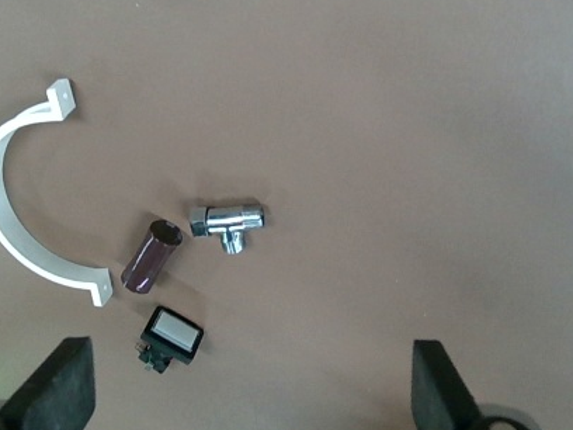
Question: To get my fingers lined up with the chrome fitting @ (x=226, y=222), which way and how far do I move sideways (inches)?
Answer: It's 1.5 inches left.

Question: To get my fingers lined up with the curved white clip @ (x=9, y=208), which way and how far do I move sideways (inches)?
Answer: It's 9.2 inches left.

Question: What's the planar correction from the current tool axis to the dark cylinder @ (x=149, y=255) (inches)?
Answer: In the end effector's frame, pointing the fingers straight at the dark cylinder @ (x=149, y=255) calls for a shift of 4.1 inches left and 1.4 inches down.

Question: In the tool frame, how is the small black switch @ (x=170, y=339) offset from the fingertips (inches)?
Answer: You'd move 3.6 inches left, 4.6 inches down and 11.9 inches forward.

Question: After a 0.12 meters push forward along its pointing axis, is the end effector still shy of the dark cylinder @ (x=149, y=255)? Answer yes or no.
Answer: Yes

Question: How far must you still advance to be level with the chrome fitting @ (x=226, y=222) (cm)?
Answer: I'd say 27.1 centimeters.

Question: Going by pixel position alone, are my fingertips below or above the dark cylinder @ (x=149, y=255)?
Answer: In the camera image, the fingertips are below the dark cylinder @ (x=149, y=255).

